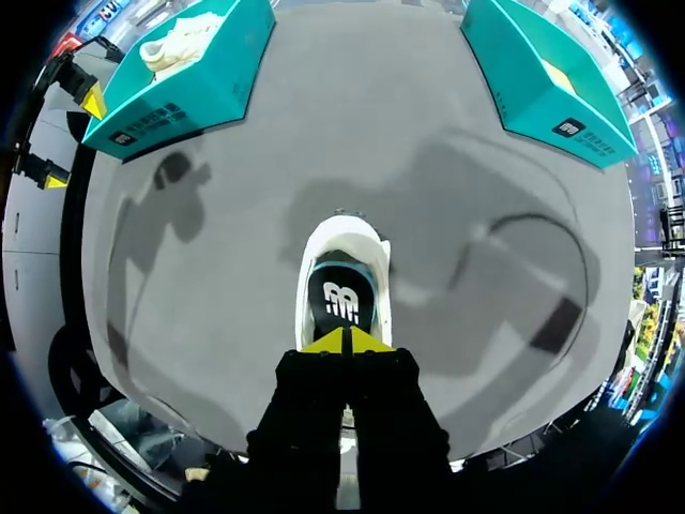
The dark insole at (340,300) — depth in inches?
7.6 inches or so.
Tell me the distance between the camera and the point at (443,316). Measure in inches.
Close to 10.4 inches.
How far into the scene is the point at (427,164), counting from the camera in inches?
Roughly 10.6 inches from the viewpoint.
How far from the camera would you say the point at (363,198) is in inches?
The camera is 10.7 inches from the point at (363,198).
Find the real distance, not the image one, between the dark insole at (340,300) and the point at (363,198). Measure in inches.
It comes to 5.3 inches.
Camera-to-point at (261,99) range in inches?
Roughly 11.2 inches.
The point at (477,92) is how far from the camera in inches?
It's about 10.5 inches away.
